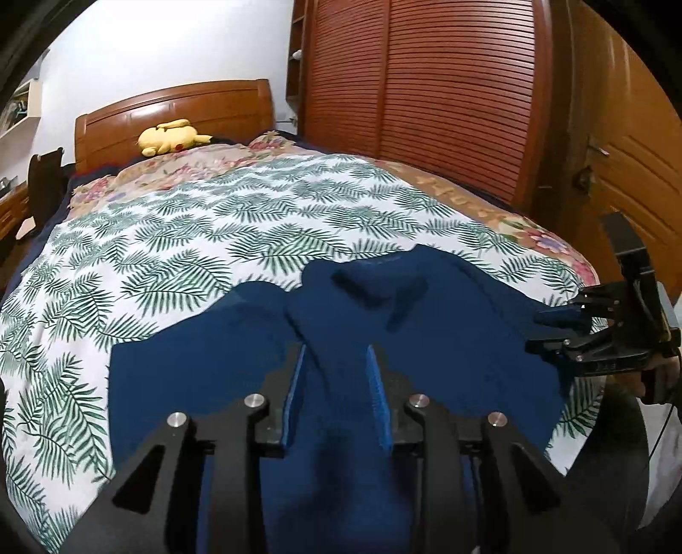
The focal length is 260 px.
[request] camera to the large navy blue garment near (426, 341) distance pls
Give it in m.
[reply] approx. 0.267 meters
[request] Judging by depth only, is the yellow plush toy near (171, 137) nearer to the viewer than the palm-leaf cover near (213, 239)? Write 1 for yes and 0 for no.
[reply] 0
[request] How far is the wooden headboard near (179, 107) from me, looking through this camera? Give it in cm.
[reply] approx. 118.1 centimeters
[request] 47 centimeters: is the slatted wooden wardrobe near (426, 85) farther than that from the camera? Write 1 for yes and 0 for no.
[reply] 1
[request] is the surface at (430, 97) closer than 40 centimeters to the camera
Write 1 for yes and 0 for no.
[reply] 0
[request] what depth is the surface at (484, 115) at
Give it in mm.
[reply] approx. 641 millimeters
